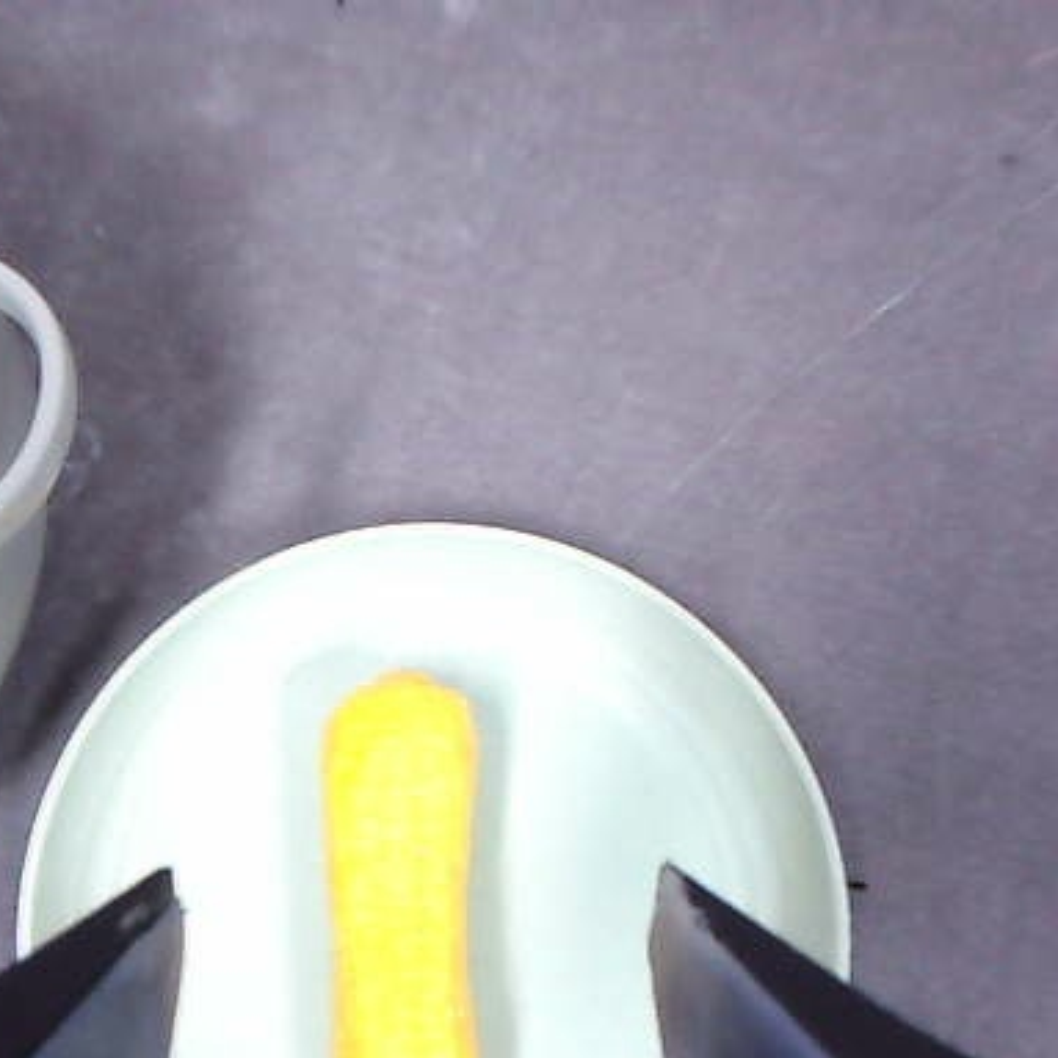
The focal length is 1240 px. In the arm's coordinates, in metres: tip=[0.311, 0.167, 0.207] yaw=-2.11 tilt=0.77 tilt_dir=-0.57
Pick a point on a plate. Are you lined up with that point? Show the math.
Plate: pixel (678, 722)
Going straight down, the gripper lands at: (392, 1050)
Gap right in the picture ~ 0.075 m
Gap up in the picture ~ 0.087 m
Picture right, in the arm's axes = (cos(yaw), sin(yaw)) = (cos(-2.11), sin(-2.11)) = (-0.513, -0.858)
Picture up, in the arm's axes = (-sin(yaw), cos(yaw)) = (0.858, -0.513)
Move = gap right * picture right + gap up * picture up = 0.075 * (-0.513, -0.858) + 0.087 * (0.858, -0.513) = (0.036, -0.109) m
Goal = tip + move = (0.311, 0.167) + (0.036, -0.109) = (0.347, 0.058) m
Distance to move = sqrt(0.036**2 + (-0.109)**2) = 0.115 m
Lined up (within 0.02 m)? 0.115 >= 0.02, so no
